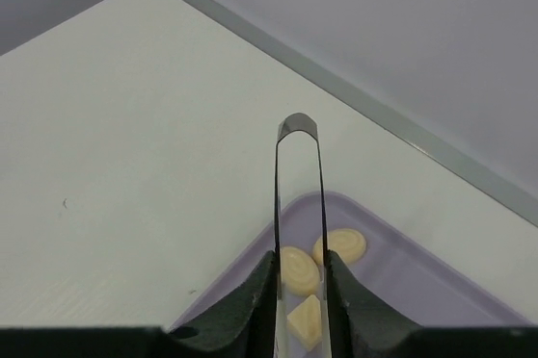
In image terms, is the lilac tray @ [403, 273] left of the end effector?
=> No
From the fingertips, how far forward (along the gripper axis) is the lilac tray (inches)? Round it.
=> 2 inches
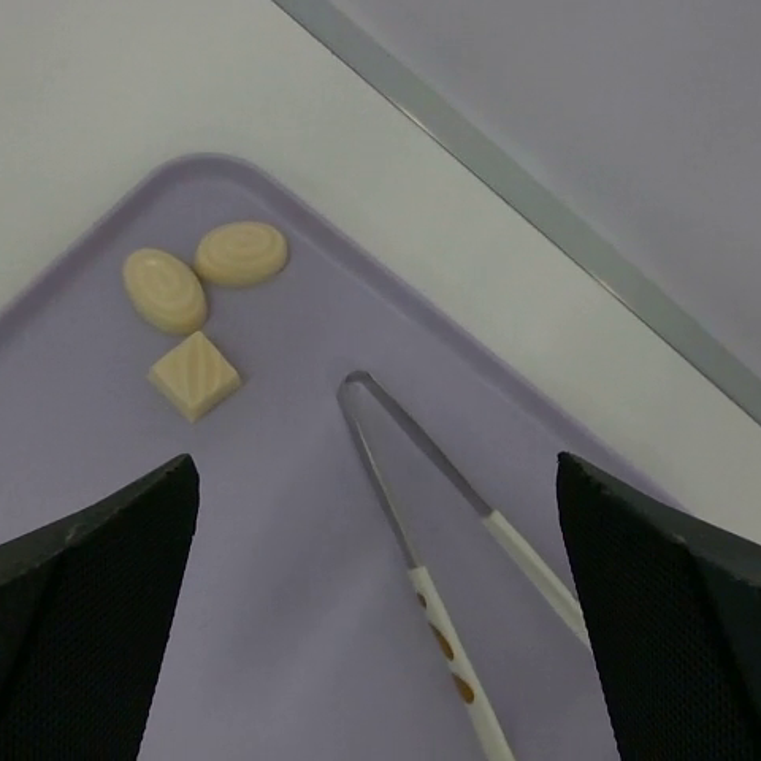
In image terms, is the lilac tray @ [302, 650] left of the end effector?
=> Yes
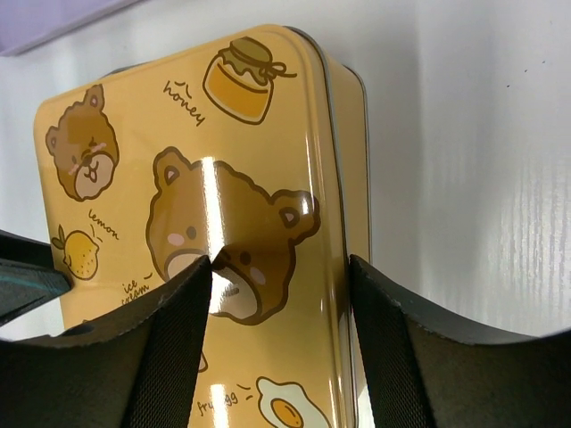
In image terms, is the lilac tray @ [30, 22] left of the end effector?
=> Yes
